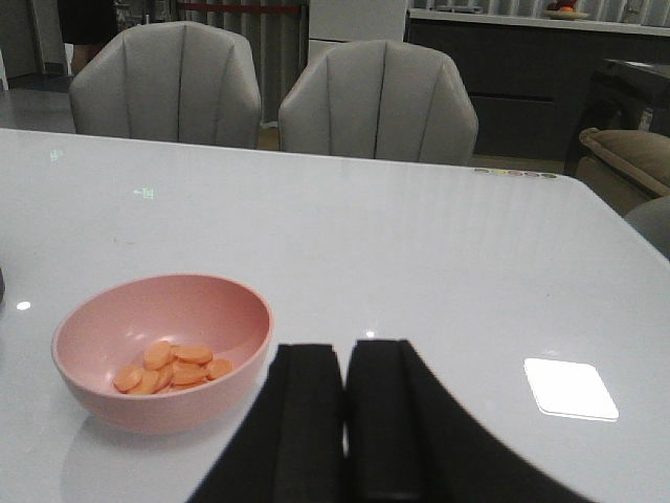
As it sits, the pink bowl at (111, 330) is 2 inches tall.
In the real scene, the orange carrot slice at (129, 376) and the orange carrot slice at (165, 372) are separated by 1 inch, point to point.
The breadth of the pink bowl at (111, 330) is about 5 inches.
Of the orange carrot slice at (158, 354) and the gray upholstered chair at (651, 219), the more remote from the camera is the gray upholstered chair.
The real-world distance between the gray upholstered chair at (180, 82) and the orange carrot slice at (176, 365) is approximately 46 inches.
